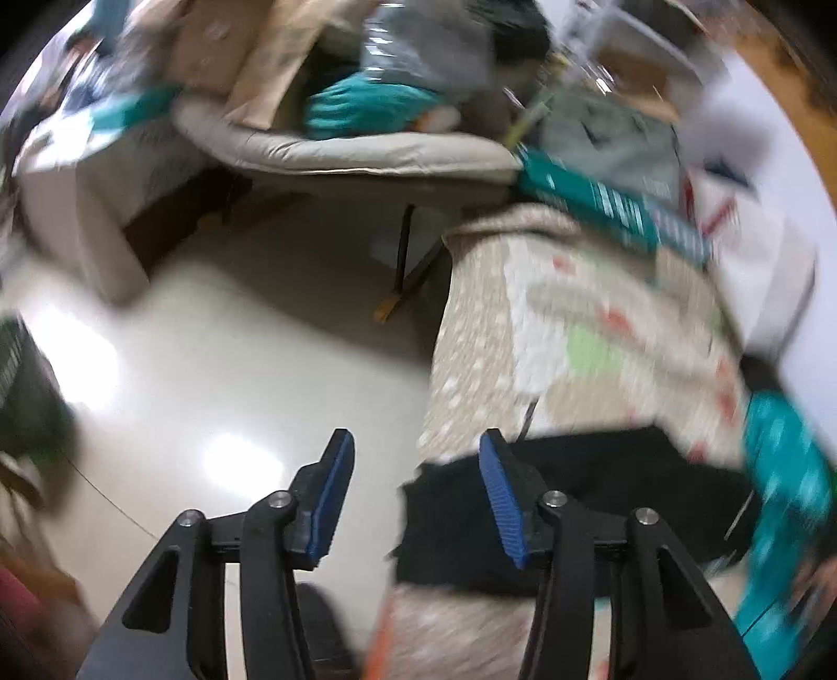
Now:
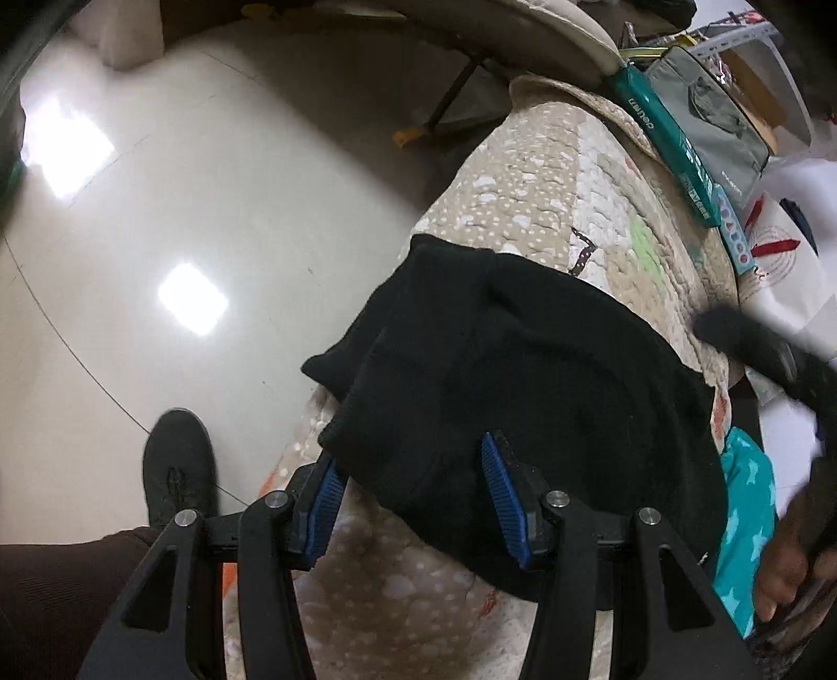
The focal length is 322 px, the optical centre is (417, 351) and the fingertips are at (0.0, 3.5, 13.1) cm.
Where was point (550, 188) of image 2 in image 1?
[494, 366]
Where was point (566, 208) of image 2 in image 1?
[509, 381]
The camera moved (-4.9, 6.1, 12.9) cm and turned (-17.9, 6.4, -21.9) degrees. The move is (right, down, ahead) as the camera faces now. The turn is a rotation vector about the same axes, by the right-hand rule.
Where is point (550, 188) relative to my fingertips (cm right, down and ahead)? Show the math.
Same point in image 1: (494, 366)
Lens distortion: too large to triangulate
Estimated depth ≈ 20.9 cm
Right of the camera ≈ 10.2 cm
Down from the camera ≈ -12.6 cm
Offset = (right, down, depth) - fingertips = (10.2, -12.6, 20.9) - (0.0, 3.5, 13.1) = (10.2, -16.1, 7.8) cm
Between the fingers? no
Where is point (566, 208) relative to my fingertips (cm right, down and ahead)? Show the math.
Same point in image 1: (509, 381)
Lens distortion: too large to triangulate
Estimated depth ≈ 20.2 cm
Right of the camera ≈ 11.0 cm
Down from the camera ≈ -10.5 cm
Offset = (right, down, depth) - fingertips = (11.0, -10.5, 20.2) - (0.0, 3.5, 13.1) = (11.0, -14.0, 7.1) cm
Between the fingers? no
